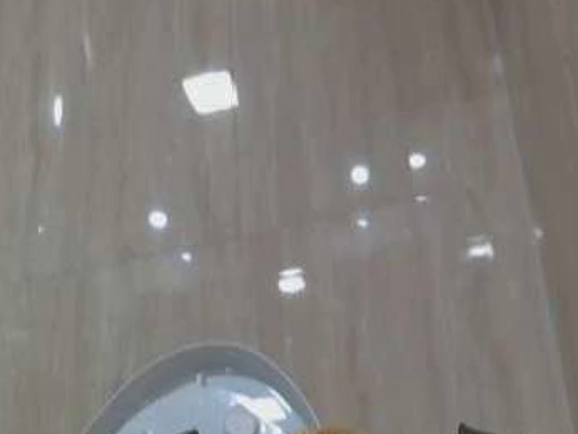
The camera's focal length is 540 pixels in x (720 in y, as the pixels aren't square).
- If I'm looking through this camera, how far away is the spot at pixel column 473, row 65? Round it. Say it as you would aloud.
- ninety-two centimetres
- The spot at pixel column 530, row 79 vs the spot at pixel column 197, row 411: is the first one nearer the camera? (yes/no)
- no
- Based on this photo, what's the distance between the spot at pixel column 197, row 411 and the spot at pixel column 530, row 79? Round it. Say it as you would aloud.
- fifty-seven centimetres
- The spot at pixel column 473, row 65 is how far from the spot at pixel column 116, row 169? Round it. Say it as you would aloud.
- sixty-five centimetres
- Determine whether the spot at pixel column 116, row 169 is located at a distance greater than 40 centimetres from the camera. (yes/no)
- yes
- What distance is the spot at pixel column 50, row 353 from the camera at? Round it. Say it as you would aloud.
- ninety-three centimetres
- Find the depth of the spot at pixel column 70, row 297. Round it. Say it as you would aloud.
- ninety-five centimetres
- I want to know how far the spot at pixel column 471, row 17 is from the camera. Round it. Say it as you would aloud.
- ninety-four centimetres
